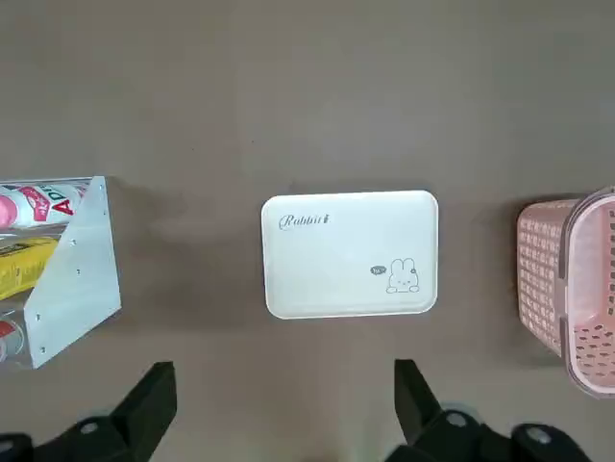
### From where this photo was taken, how far away is the pink basket at pixel (566, 290)? [centimeters] Format: JSON
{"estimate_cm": 50.7}

### Distance of the point at (265, 44) from the lens? [centimeters] Format: JSON
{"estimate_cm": 60.8}

### The point at (206, 29) closer than 100cm to the lens? Format: JSON
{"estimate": true}

### So how far away from us is the point at (83, 201) in this picture? [centimeters] Format: JSON
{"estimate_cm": 57.4}

### How far does the point at (93, 166) lie from the point of view of this shot? [centimeters] Format: JSON
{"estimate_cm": 63.4}

### Depth estimate for the point at (307, 363), please. [centimeters] Format: JSON
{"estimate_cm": 69.1}

### Checking: how far is the point at (279, 300) from my camera right now? [centimeters] Format: JSON
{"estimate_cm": 66.9}

### How far do you reckon the point at (83, 201) is from the pink basket at pixel (566, 290)? [centimeters] Format: JSON
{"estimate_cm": 71.9}

